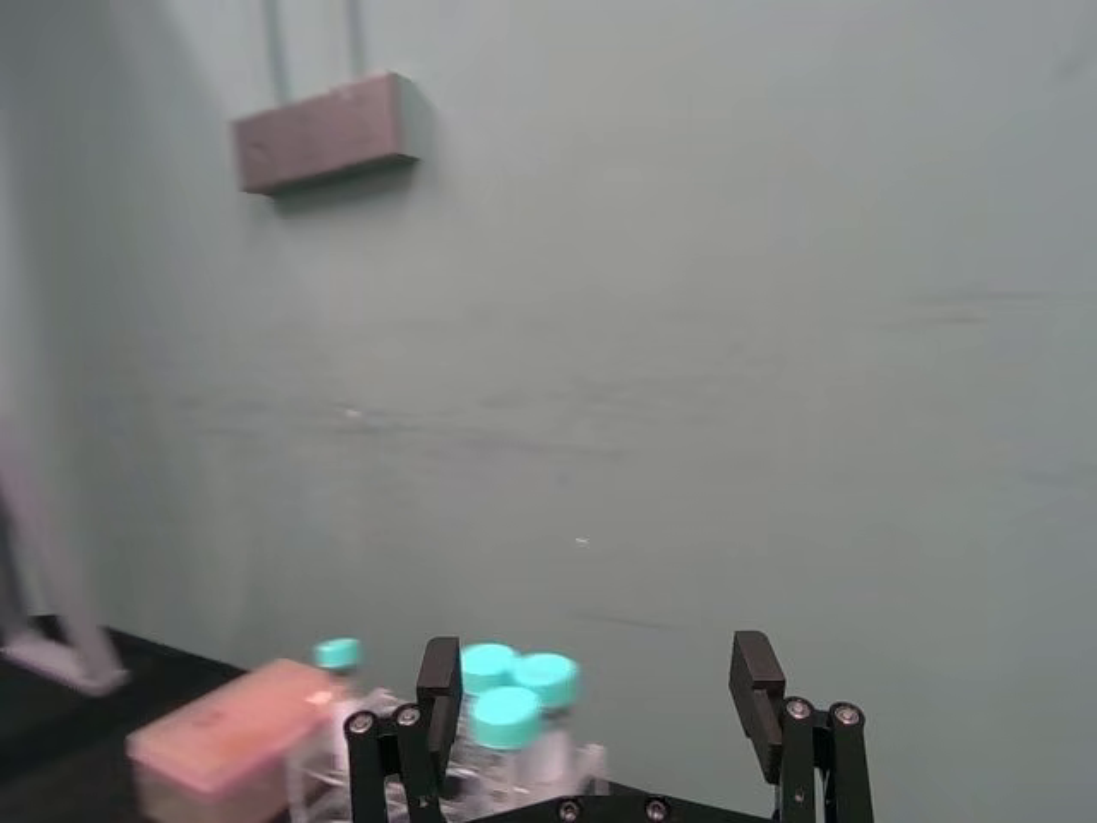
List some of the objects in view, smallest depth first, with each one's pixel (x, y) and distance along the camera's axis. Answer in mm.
1. vial with turquoise cap: [504, 722], 304 mm
2. vial with turquoise cap: [554, 678], 338 mm
3. vial with turquoise cap: [485, 667], 352 mm
4. vial with turquoise cap: [341, 657], 373 mm
5. pink plastic box: [221, 756], 400 mm

